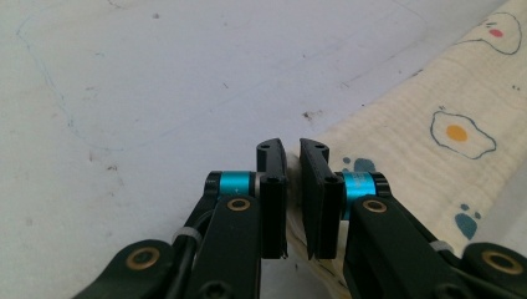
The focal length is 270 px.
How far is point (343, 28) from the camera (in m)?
0.23
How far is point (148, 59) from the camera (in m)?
0.19
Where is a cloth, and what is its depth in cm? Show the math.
Position in the image: (438, 135)
Endpoints: (419, 72), (502, 189)
Apparent span = √((502 − 419)² + (189 − 72)²) = 143 px
True span ≈ 9.3 cm
Depth = focal length × true span / apparent span = 270 × 9.3 / 143 = 17.6 cm
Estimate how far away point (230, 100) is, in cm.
17.5
